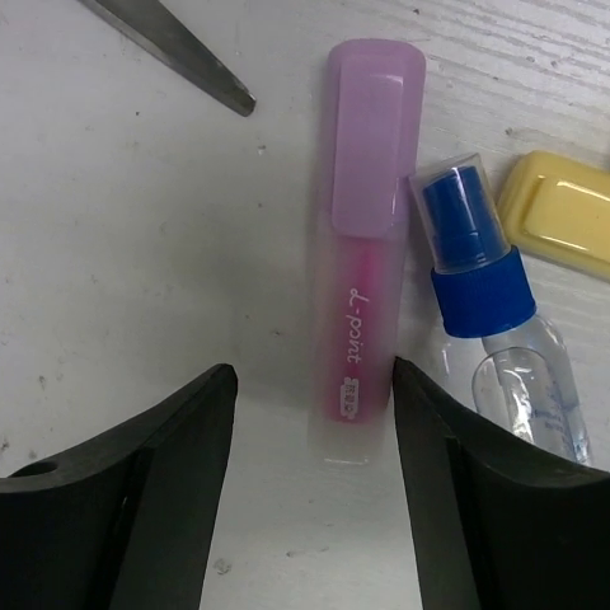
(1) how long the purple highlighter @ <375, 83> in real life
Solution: 12.2 centimeters.
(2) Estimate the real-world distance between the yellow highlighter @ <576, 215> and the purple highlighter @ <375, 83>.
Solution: 5.7 centimeters.
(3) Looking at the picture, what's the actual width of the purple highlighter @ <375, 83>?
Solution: 2.3 centimeters.
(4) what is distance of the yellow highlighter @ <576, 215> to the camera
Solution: 11.8 centimeters.
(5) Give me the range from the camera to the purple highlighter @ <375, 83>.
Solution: 11.7 centimeters.
